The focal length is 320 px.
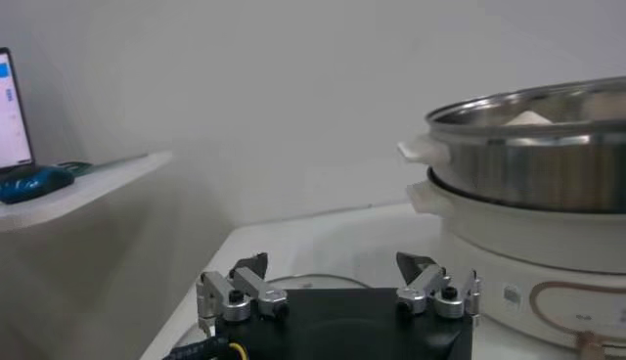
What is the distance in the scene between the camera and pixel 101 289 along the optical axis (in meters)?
0.837

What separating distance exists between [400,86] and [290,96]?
22.6 centimetres

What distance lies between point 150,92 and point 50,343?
2.590ft

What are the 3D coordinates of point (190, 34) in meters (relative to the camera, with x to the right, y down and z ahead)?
(-0.254, -0.299, 0.645)

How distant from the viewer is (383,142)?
683 mm

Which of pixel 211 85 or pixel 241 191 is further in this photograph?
pixel 241 191

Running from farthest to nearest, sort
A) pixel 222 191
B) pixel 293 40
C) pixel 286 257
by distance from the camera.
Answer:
pixel 222 191, pixel 293 40, pixel 286 257

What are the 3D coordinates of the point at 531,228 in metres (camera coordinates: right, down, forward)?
(0.185, 0.039, 0.274)

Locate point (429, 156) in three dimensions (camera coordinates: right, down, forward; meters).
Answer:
(0.119, -0.028, 0.337)

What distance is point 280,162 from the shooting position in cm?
71.0

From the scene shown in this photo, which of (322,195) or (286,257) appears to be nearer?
(286,257)

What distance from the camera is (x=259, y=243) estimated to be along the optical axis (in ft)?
2.122

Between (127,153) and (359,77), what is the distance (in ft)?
1.776

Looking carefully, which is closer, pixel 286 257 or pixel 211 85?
pixel 286 257

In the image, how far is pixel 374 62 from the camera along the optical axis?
2.092ft

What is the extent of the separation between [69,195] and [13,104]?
435mm

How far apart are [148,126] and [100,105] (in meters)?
0.113

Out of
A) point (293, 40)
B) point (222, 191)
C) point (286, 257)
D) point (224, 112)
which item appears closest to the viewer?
point (286, 257)

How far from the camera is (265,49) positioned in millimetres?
644

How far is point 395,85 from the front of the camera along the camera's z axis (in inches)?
25.52

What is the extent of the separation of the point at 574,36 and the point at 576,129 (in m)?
0.541

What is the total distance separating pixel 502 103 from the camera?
1.478 ft

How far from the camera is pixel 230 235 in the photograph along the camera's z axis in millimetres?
716
